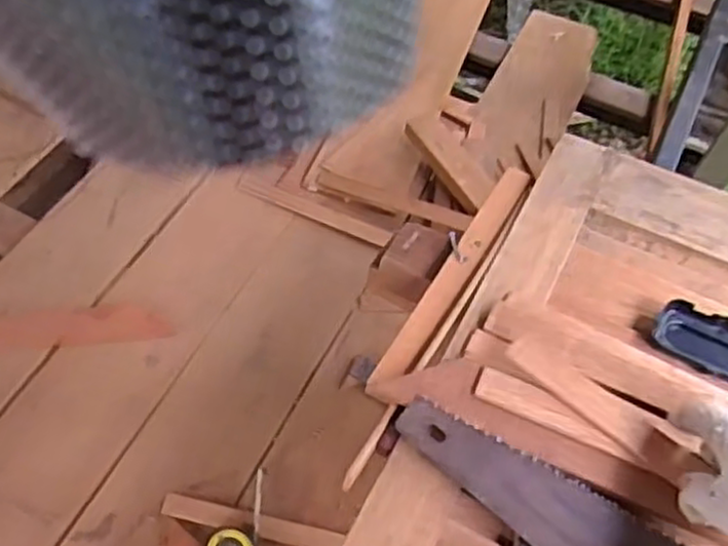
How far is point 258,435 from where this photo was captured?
3.687ft

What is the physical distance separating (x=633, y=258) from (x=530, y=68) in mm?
1043

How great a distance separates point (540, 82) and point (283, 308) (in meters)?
0.818

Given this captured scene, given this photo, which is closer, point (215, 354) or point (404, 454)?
point (404, 454)

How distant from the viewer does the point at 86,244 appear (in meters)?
1.299

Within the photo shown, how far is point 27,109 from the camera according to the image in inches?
60.03

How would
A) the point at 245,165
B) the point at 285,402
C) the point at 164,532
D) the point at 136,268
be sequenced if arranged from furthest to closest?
the point at 245,165 → the point at 136,268 → the point at 285,402 → the point at 164,532

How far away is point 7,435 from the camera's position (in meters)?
1.073

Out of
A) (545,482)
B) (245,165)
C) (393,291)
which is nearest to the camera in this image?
(545,482)

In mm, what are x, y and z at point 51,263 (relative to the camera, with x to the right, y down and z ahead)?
(-546, -17, 1264)

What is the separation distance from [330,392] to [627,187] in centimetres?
54.8

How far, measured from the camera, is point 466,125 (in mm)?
1607

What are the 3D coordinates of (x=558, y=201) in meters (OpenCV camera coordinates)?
(0.195, -0.073, 0.815)

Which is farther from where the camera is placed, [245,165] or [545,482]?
[245,165]

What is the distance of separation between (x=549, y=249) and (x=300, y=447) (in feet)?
1.702

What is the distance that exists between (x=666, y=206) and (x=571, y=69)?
998 mm

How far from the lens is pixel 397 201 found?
144.1cm

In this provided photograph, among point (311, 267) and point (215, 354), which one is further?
point (311, 267)

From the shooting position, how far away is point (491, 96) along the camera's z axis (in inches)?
66.22

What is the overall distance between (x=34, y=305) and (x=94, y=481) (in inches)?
13.60

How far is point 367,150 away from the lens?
1516mm

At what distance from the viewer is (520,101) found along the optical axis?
5.503ft

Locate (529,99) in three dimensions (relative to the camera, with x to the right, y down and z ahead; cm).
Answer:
(34.3, -36.9, 168.7)
